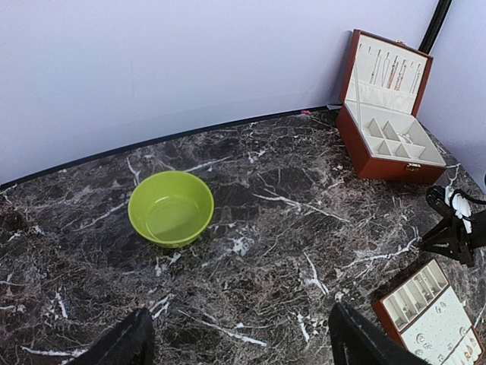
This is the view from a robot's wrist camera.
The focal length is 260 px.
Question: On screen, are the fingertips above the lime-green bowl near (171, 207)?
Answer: No.

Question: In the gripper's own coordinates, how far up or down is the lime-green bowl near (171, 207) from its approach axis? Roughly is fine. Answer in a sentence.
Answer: Move the gripper 4 inches down.

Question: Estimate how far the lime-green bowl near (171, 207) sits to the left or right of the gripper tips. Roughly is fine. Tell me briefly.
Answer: Looks like 4 inches left.

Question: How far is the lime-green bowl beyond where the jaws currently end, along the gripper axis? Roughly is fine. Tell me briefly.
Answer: Approximately 10 inches.

